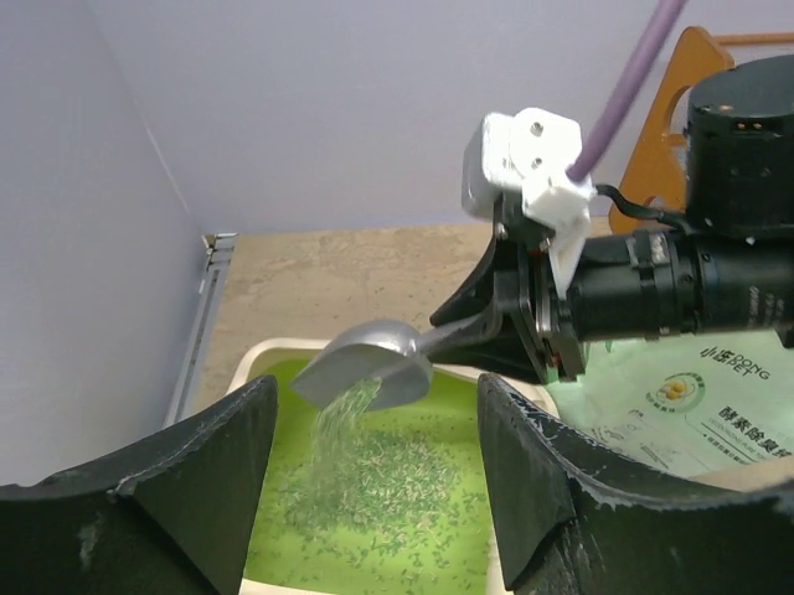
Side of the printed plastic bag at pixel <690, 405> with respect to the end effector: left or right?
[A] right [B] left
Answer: A
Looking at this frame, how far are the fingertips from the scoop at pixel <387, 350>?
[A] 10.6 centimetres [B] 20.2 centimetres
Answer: B
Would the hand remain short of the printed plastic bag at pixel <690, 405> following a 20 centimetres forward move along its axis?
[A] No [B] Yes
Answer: A
